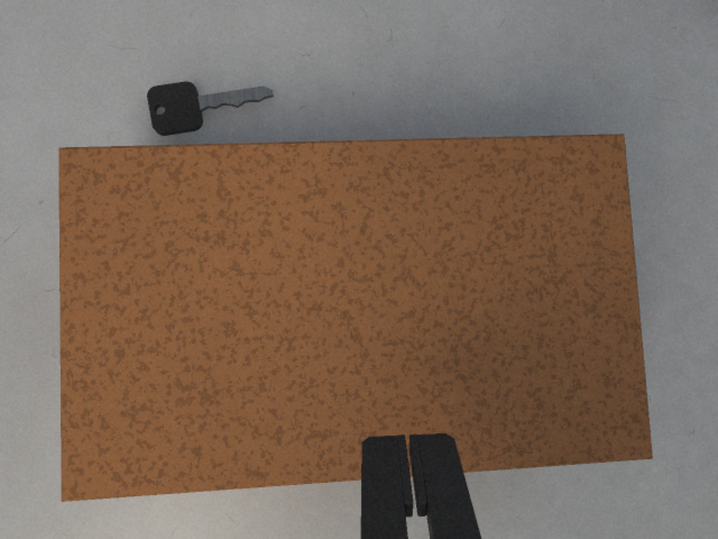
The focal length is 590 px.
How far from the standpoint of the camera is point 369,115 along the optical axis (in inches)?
8.99

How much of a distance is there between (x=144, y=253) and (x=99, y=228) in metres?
0.014

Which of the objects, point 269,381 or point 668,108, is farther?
point 668,108

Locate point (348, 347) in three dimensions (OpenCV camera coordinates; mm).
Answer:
(-3, 21, 160)

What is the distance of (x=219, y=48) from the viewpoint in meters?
0.226

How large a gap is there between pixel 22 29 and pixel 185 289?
139 mm

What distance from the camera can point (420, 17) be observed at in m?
0.233

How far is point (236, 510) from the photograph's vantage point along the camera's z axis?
0.695ft

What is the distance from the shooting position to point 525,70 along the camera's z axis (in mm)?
235

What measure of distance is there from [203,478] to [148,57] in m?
0.157

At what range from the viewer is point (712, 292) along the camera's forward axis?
233 millimetres

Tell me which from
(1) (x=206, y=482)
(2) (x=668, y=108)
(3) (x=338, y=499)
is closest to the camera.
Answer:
(1) (x=206, y=482)

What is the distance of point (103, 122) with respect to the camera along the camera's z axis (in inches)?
8.66

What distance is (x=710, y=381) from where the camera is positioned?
9.06 inches

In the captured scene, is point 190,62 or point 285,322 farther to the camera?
point 190,62

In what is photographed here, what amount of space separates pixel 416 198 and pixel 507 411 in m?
0.064

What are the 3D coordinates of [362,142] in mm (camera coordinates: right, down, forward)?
(1, -36, 165)
